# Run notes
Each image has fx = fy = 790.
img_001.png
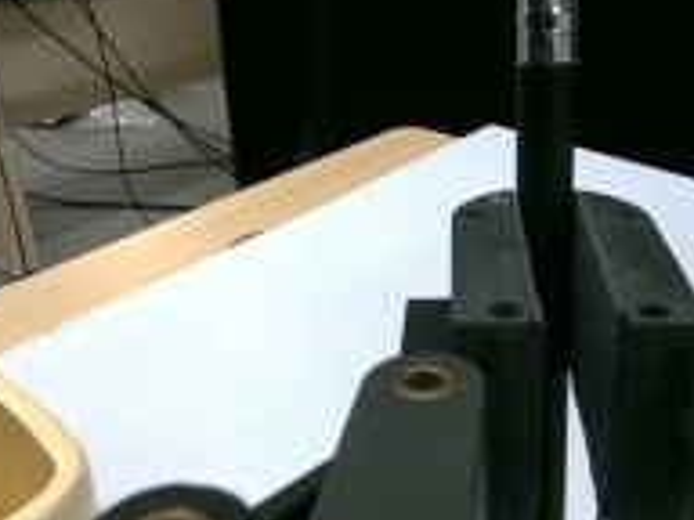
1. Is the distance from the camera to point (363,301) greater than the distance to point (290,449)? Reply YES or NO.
YES
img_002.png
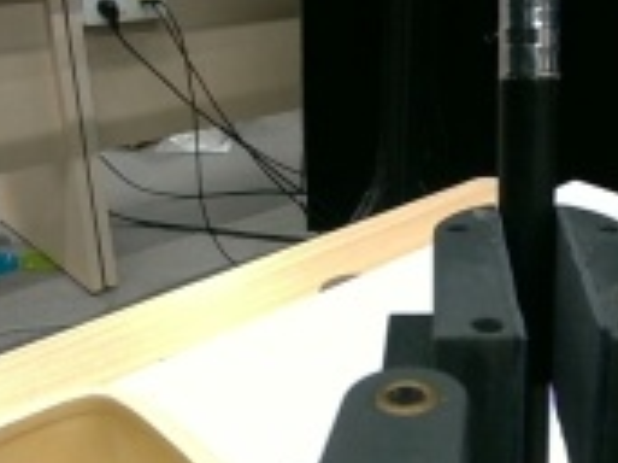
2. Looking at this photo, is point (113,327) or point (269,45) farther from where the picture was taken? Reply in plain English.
Point (269,45), by depth.
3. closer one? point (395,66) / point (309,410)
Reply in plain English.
Point (309,410) is closer to the camera.
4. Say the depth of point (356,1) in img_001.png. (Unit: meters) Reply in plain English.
It's about 1.45m away.
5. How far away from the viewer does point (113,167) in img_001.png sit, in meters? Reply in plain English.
Looks like 2.21m.
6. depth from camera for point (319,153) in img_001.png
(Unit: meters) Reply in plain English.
1.60m from the camera.
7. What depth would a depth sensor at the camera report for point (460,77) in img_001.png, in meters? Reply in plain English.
I'd estimate 1.39m.
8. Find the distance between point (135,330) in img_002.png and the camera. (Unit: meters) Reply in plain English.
The depth is 0.52m.
